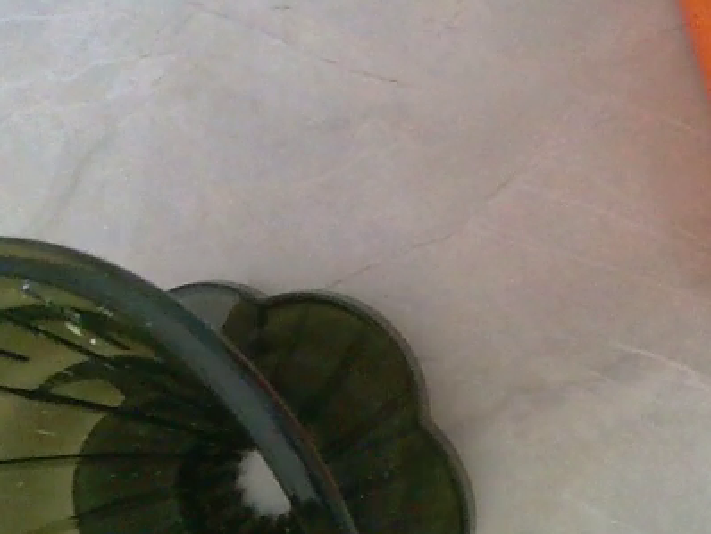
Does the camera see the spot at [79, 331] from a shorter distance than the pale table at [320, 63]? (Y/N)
Y

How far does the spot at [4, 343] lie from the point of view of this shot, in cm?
Around 11.4 centimeters.

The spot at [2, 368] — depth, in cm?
About 11.9 centimeters.

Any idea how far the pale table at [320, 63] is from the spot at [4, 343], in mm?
About 93 millimeters apart.

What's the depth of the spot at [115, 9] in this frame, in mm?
Depth: 183 millimeters.

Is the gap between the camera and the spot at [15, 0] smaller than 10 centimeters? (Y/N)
N

